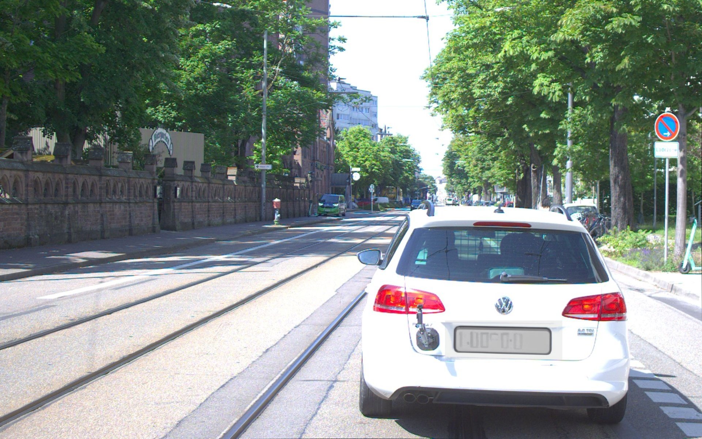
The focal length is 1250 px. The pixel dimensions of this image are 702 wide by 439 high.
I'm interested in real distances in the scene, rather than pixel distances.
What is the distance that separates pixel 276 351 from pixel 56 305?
6.14m

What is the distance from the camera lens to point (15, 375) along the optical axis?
1045cm

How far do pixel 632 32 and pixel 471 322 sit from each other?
20.2 metres

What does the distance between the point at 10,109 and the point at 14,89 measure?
7.45 feet

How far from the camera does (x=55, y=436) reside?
781 centimetres

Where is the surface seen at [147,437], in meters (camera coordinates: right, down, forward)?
(-1.27, 1.39, 7.91)

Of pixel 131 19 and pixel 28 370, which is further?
pixel 131 19

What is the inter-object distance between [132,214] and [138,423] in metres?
34.2

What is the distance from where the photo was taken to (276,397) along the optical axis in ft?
30.9

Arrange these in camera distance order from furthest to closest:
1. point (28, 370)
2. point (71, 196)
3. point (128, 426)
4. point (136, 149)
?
point (136, 149)
point (71, 196)
point (28, 370)
point (128, 426)

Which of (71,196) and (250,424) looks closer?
(250,424)

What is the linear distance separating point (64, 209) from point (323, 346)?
76.4 feet

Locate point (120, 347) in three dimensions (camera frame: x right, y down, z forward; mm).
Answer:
(-2274, 1311, 12505)

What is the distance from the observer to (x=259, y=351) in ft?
40.0

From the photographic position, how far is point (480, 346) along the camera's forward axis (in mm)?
7197

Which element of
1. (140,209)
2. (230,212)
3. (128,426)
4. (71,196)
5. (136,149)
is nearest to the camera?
(128,426)

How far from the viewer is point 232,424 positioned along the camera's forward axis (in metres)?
8.39

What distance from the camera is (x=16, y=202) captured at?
3104 centimetres

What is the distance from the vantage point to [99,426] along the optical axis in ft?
26.8

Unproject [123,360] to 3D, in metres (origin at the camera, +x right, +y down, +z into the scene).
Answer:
(-2.08, 1.33, 11.55)

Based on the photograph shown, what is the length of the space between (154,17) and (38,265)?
788 inches

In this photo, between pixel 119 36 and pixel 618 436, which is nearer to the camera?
pixel 618 436

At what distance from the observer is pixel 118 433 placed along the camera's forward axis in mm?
8033
